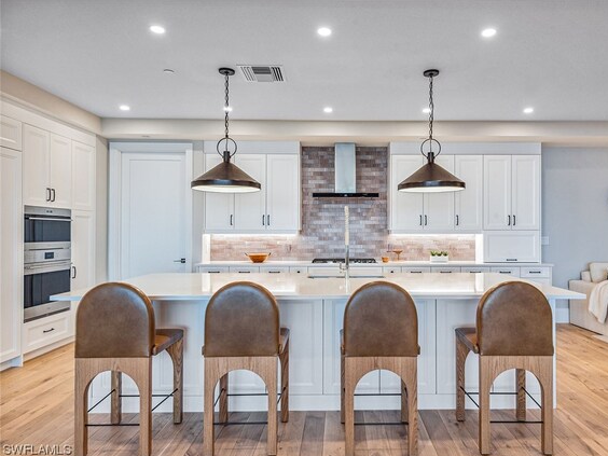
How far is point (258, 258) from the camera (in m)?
4.980
